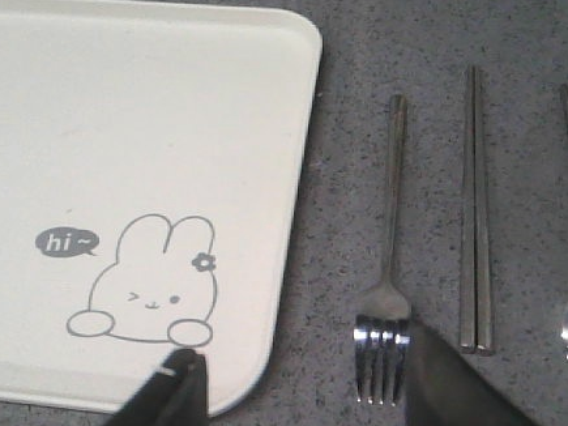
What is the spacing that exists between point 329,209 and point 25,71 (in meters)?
0.22

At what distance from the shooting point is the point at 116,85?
39.4 cm

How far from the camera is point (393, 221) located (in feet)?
1.04

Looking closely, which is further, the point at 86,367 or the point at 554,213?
the point at 554,213

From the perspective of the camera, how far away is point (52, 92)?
39.2cm

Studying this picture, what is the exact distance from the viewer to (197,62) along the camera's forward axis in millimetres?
403

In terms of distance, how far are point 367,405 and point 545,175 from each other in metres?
0.16

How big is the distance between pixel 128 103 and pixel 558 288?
0.838 feet

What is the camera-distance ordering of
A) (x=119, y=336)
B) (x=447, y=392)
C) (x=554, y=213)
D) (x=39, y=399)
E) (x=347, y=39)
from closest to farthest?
(x=447, y=392), (x=39, y=399), (x=119, y=336), (x=554, y=213), (x=347, y=39)

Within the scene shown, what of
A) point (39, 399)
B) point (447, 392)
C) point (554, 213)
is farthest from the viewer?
point (554, 213)

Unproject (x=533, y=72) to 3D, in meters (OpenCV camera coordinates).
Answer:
(0.148, -0.083, 0.381)

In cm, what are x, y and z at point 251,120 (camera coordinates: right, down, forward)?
(-1.9, -5.3, 37.0)

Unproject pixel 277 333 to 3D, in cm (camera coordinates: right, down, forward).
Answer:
(-0.3, 5.5, 29.1)

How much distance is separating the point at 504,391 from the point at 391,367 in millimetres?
47

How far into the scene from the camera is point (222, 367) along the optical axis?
0.28 m

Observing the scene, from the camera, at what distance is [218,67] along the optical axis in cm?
39.8

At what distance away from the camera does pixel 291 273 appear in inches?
12.16

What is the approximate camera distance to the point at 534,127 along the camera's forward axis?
0.35 metres

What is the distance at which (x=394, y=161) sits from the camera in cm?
34.3

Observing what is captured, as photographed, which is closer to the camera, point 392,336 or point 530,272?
point 392,336

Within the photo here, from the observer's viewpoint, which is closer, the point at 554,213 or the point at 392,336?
the point at 392,336

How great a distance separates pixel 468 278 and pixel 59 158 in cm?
22.7

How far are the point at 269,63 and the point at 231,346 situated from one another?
189 millimetres
